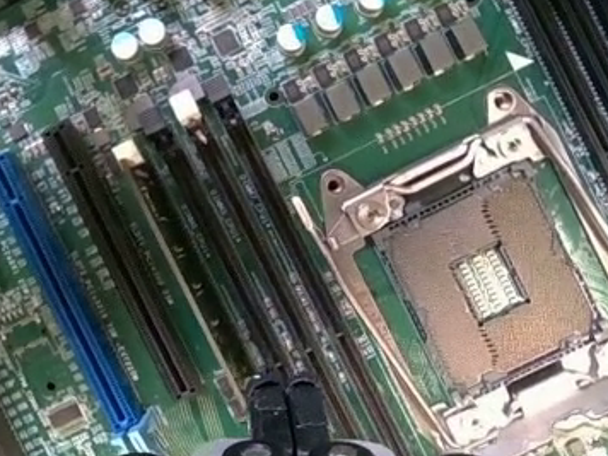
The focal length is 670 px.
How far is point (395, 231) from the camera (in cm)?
20.0
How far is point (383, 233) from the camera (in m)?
0.199
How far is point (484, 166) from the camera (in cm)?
20.0
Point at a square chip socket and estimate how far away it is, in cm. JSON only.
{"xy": [491, 279], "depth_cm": 20.1}
